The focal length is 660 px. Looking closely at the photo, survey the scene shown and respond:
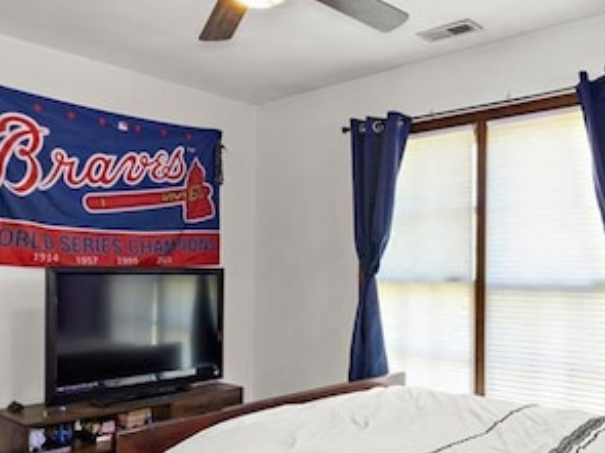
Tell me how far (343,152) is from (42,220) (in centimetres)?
187

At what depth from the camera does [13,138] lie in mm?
3686

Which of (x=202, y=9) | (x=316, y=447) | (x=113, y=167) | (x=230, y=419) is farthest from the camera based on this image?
(x=113, y=167)

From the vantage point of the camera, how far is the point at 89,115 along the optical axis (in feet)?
13.2

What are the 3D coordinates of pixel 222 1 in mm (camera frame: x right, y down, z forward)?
(-281, -811, 2482)

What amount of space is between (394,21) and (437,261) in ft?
5.51

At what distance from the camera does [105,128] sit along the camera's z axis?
409 cm

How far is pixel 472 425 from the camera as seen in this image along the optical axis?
2.33 m

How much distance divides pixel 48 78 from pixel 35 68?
81mm

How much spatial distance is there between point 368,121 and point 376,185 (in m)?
0.40

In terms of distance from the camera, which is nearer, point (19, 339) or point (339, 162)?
point (19, 339)

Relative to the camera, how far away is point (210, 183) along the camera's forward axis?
462 centimetres

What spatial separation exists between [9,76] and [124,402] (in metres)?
1.85

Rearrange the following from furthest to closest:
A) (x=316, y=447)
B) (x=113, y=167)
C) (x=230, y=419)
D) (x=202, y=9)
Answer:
(x=113, y=167), (x=202, y=9), (x=230, y=419), (x=316, y=447)

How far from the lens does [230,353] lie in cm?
467

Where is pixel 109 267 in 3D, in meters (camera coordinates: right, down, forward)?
(-1.05, 0.24, 3.73)

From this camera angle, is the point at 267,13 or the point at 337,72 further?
the point at 337,72

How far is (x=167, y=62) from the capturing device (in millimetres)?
4087

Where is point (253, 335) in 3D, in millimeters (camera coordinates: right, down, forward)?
(-351, 804, 4830)

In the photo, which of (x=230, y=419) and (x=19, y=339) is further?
(x=19, y=339)

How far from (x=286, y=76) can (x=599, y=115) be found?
1992mm

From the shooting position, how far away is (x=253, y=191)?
494 cm

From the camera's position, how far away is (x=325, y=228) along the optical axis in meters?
4.45
